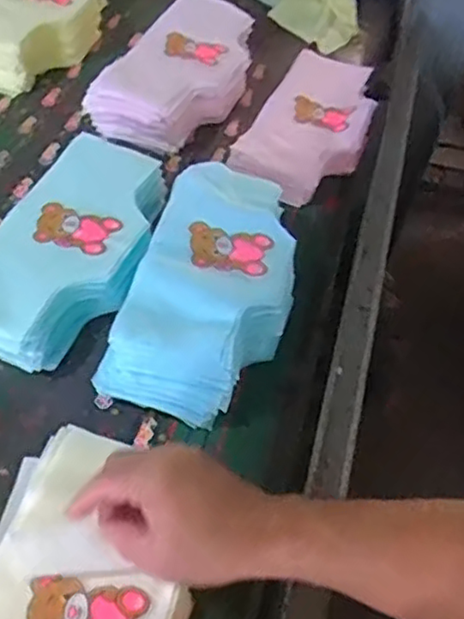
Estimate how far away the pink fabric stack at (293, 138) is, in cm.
88.8
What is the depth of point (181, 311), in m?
0.632
